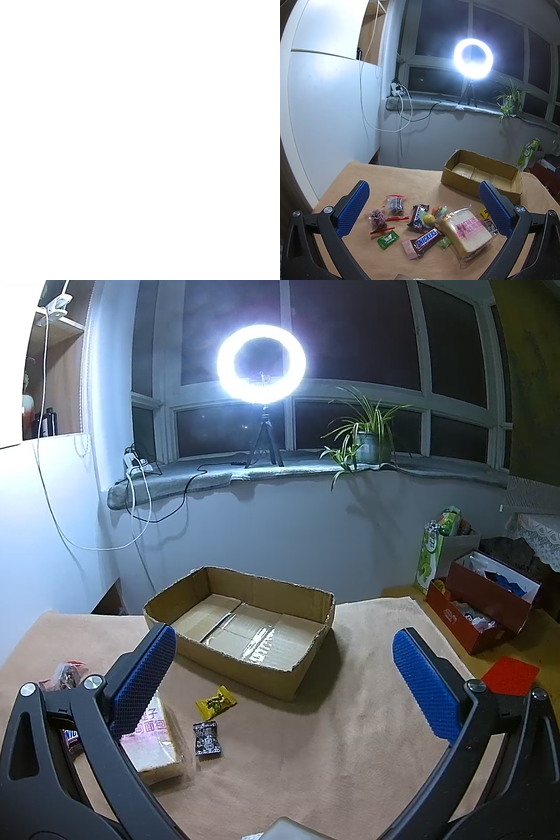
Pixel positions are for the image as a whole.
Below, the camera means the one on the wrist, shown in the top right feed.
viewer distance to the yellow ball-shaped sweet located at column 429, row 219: 10.2 inches.
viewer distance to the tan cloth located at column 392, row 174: 16.8 inches.
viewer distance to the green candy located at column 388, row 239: 8.3 inches.
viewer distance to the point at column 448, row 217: 9.6 inches.
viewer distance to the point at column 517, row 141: 32.6 inches.
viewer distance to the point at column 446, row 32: 45.8 inches.
